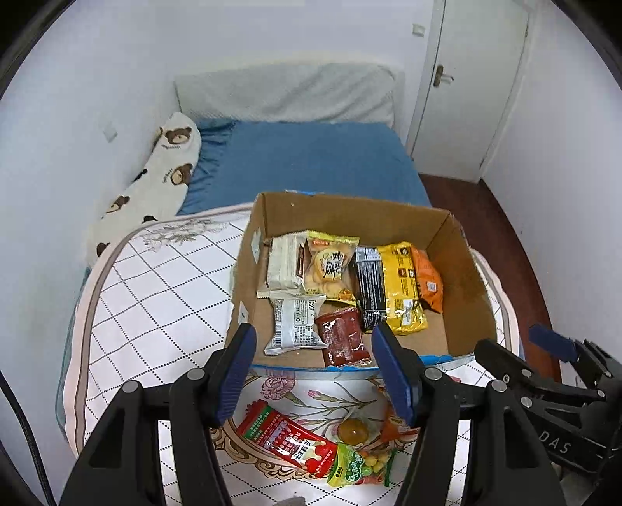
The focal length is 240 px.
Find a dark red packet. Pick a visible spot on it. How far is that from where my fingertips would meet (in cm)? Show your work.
Where the fingertips would meet: pixel (310, 325), depth ≈ 13.1 cm
Dark red packet: pixel (342, 337), depth ≈ 31.3 cm
Forward = object depth − fingertip depth = 31.3 − 13.1 = 18.2 cm
Right of the fingertips ≈ 4.3 cm
Down from the fingertips ≈ 6.5 cm
Straight-line distance = √(forward² + right² + down²) = √(18.2² + 4.3² + 6.5²) = 19.8 cm
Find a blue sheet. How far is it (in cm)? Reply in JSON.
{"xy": [311, 164], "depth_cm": 109.6}
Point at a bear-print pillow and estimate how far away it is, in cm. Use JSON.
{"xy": [156, 179], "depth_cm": 92.9}
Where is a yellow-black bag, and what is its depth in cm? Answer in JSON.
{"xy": [393, 288], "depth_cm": 33.8}
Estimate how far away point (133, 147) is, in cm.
87.6
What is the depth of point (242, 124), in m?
1.302
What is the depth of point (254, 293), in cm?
34.1
